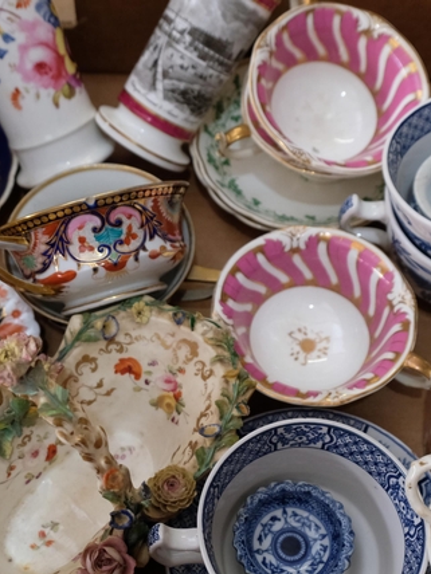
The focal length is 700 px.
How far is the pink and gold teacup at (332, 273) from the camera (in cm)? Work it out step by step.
Edge pixels: (212, 315), (415, 315)
Physical span ~ 17.4 cm
Span in pixels = 415 - 212 = 203 px
Distance = focal length * physical span / span in pixels = 700 * 17.4 / 203 = 60.0 cm
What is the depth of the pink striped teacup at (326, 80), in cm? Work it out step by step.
Edge pixels: (245, 92), (429, 92)
Physical span ~ 17.6 cm
Span in pixels = 429 - 245 = 184 px
Distance = focal length * physical span / span in pixels = 700 * 17.6 / 184 = 67.0 cm
